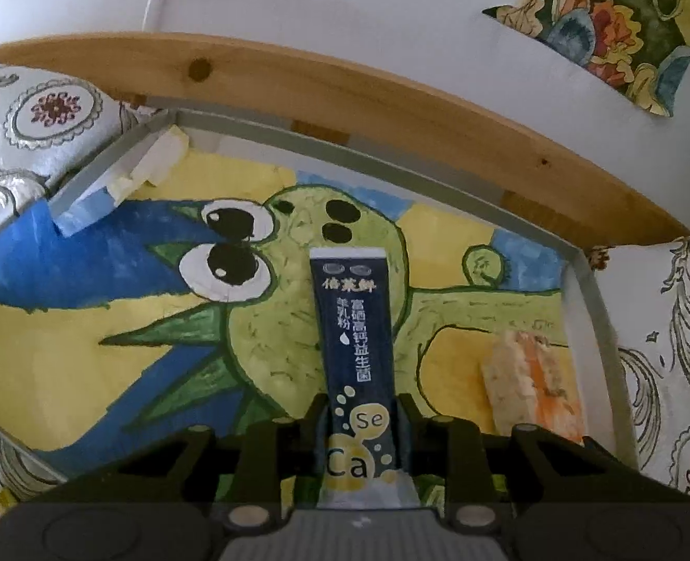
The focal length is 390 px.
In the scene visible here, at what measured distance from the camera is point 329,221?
259 mm

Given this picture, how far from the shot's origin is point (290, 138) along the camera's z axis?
27.5 cm

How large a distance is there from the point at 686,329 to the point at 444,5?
12.99 inches

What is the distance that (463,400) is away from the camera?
190 millimetres

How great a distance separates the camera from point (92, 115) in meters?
0.215

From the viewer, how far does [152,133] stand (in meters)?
0.252

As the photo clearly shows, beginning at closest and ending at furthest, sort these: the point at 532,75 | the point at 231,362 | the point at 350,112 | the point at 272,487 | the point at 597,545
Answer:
the point at 597,545 → the point at 272,487 → the point at 231,362 → the point at 350,112 → the point at 532,75

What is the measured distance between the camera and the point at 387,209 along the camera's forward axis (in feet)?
0.907

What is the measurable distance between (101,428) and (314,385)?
104mm

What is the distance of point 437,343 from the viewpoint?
8.40 inches

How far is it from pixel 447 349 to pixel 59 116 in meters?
0.299

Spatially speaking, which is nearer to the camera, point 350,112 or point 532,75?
point 350,112

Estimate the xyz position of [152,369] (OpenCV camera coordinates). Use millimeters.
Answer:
(-92, 41, 164)

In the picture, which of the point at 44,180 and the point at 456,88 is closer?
the point at 44,180

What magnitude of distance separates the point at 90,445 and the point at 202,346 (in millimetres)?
75

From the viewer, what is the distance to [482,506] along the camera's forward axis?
5.7cm

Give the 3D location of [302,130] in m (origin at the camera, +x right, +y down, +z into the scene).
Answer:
(-0.033, -0.117, 0.282)

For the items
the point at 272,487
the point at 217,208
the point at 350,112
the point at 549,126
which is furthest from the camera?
the point at 549,126

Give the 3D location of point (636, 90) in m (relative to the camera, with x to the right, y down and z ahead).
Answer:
(0.299, -0.208, 0.281)

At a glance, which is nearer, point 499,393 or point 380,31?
point 499,393

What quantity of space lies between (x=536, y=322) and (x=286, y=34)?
318 mm

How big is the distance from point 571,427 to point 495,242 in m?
0.158

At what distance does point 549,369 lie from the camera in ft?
0.585
